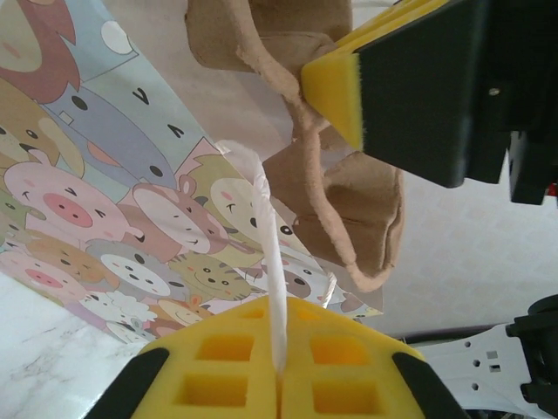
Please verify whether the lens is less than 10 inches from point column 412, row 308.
No

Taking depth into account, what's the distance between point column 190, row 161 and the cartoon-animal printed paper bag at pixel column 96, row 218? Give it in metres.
Approximately 0.086 metres

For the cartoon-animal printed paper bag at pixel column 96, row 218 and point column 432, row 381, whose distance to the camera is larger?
The cartoon-animal printed paper bag at pixel column 96, row 218

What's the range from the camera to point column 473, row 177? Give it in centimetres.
Approximately 11.4 centimetres

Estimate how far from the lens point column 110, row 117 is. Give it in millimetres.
Approximately 124 millimetres

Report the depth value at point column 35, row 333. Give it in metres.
Approximately 0.286 metres

